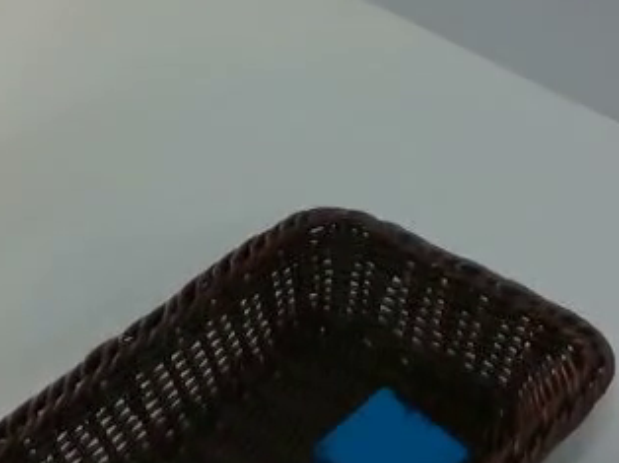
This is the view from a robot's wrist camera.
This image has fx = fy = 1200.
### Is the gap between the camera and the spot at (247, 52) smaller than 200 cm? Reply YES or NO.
YES

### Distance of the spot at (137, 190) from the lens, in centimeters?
77.6 cm

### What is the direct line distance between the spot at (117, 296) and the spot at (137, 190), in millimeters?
103 mm

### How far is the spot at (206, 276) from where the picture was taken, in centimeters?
61.0 cm

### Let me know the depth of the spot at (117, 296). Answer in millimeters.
695 mm

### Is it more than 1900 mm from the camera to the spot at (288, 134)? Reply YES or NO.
NO

